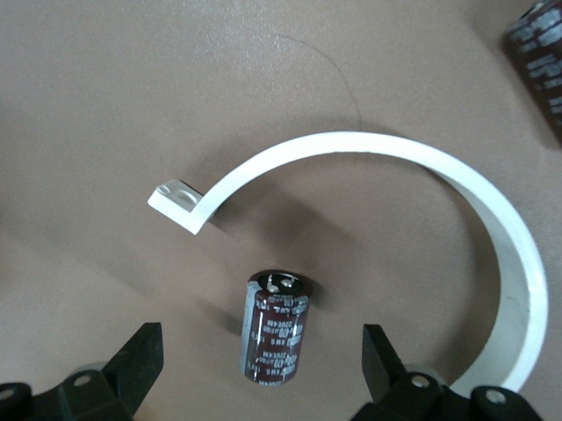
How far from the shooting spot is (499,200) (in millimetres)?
127

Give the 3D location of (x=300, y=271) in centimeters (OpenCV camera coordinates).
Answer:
(0.9, 2.9, 17.1)

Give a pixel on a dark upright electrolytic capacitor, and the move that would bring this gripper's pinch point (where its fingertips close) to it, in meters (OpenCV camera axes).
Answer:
(277,329), offset (0.007, -0.011, -0.014)

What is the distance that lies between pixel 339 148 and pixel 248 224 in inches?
2.46

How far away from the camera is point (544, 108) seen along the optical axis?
13.8 centimetres

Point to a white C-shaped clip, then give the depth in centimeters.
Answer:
(378,145), 12.7 centimeters

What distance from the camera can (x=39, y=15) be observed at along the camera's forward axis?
153 millimetres

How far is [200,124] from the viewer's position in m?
0.157

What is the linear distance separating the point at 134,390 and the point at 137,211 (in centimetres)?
8.5

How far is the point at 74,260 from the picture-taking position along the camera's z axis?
0.185m

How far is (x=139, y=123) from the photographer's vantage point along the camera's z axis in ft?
0.527

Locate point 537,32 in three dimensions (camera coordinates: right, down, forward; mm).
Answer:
(86, -62, 115)

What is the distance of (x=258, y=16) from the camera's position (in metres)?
0.142

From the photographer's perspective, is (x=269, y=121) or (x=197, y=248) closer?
(x=269, y=121)

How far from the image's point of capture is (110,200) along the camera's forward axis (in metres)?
0.173

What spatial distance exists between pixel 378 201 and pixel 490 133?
54 mm

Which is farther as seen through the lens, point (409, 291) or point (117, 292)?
point (117, 292)

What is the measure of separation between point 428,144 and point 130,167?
0.140 m

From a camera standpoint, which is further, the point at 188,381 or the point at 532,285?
the point at 188,381
